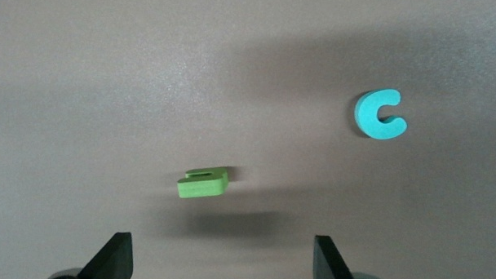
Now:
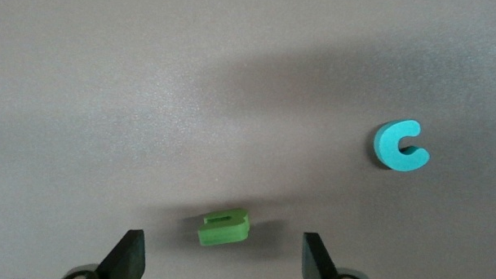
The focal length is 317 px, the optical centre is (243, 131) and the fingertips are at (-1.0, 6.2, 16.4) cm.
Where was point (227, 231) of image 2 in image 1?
[205, 185]
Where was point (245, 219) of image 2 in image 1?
[223, 175]
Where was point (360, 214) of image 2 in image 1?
[336, 179]
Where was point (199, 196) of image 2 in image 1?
[187, 164]
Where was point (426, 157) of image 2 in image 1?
[403, 127]
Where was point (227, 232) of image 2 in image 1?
[205, 186]
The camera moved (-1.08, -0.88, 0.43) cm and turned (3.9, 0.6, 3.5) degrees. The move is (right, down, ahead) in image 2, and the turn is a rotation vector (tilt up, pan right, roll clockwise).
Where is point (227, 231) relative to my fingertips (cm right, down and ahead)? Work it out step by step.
In image 1: (205, 185)
Lens distortion: small
With the camera's turn undone = (205, 185) rotated by (-3.9, -0.6, -3.5) degrees = (205, 210)
Shift in x = 205 - 227 = -22 px
Pixels from centre = 205 - 243 = -38 px
Depth = (focal length * move right - pixels from centre * move ahead) / shift = (317 * (-1.08) - (-38) * 0.43) / (-22) = (-342.36 - (-16.34)) / (-22) = -326.02 / (-22) = 14.8 cm
Right of the camera = (x - centre x) * depth / focal length = (227 - 243) * 14.8 / 317 = -0.7 cm
Down from the camera = (y - centre y) * depth / focal length = (231 - 131) * 14.8 / 317 = 4.7 cm
Offset = (right, down, depth) - fingertips = (-0.7, 4.7, 14.8) - (-1.0, 6.2, 16.4) = (0.3, -1.5, -1.6) cm
Between the fingers? maybe
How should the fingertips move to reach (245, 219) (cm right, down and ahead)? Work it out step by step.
In image 1: (223, 175)
Lens distortion: small
With the camera's turn undone = (223, 175) rotated by (-3.9, -0.6, -3.5) degrees = (223, 199)
Shift in x = 223 - 245 = -22 px
Pixels from centre = 223 - 243 = -20 px
Depth = (focal length * move right - pixels from centre * move ahead) / shift = (317 * (-1.08) - (-20) * 0.43) / (-22) = (-342.36 - (-8.6)) / (-22) = -333.76 / (-22) = 15.2 cm
Right of the camera = (x - centre x) * depth / focal length = (245 - 243) * 15.2 / 317 = 0.1 cm
Down from the camera = (y - centre y) * depth / focal length = (219 - 131) * 15.2 / 317 = 4.2 cm
Offset = (right, down, depth) - fingertips = (0.1, 4.2, 15.2) - (-1.0, 6.2, 16.4) = (1.1, -2.0, -1.2) cm
Between the fingers? no
